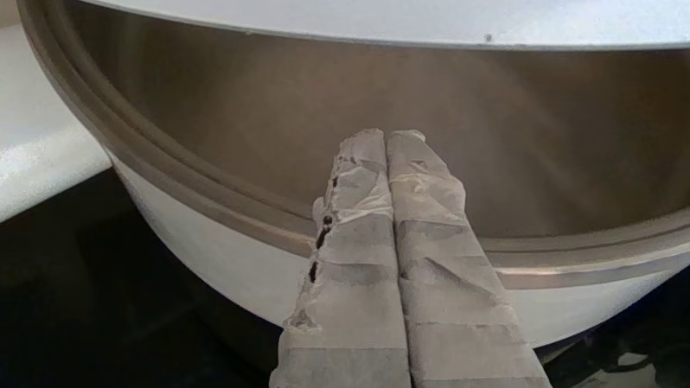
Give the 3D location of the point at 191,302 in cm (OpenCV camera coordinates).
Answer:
(-6.7, 4.7, 24.5)

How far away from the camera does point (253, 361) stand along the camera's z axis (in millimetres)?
235

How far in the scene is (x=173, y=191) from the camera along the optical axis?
14.9 cm

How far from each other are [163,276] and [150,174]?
112 mm

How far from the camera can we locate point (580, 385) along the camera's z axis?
23.9 cm

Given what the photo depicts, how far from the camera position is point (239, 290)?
204 millimetres

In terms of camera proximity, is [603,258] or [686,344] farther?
[686,344]

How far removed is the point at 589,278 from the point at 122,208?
0.682 feet

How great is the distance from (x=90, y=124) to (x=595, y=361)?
8.67 inches

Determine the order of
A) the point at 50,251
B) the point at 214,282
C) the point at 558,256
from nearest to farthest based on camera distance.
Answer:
the point at 558,256 → the point at 214,282 → the point at 50,251

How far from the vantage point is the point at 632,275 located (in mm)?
146

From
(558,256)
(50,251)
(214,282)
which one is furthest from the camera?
(50,251)

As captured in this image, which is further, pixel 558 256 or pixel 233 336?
pixel 233 336

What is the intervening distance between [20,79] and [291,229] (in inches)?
4.56

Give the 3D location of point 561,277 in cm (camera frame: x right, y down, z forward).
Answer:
(5.4, 2.1, 14.2)

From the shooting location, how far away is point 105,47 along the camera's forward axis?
20.4 centimetres

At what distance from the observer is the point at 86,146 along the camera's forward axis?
0.609ft

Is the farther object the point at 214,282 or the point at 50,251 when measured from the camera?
the point at 50,251

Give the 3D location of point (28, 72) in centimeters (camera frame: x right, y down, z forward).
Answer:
(-10.7, -4.1, 18.7)

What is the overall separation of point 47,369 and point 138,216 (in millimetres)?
75

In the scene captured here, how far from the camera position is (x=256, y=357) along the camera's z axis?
0.773 feet

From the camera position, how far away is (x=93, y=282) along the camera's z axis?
248 mm

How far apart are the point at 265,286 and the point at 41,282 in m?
0.12
